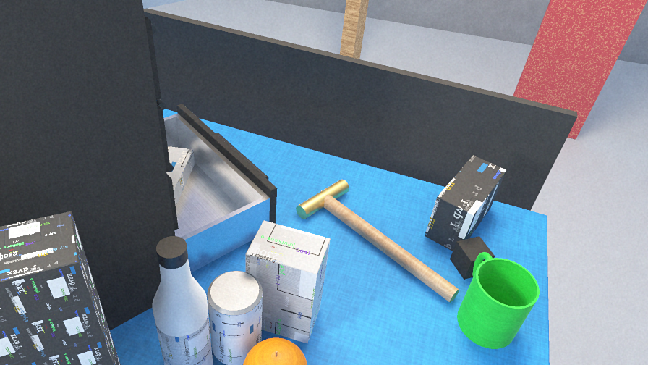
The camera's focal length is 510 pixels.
If I'm looking through this camera, how far away is the box at pixel (464, 202)? Roughly is fine. Spell it out. Eighty-two centimetres.
I'd like to know which is nearer the camera: the hammer at pixel (374, 237) or the bottle at pixel (181, 308). The bottle.
Okay, the mug at pixel (491, 314) versus pixel (368, 237): which one's closer to the camera? The mug at pixel (491, 314).
Estimate depth: pixel (186, 145). Roughly is fine. Spell it out. Ninety-six centimetres.
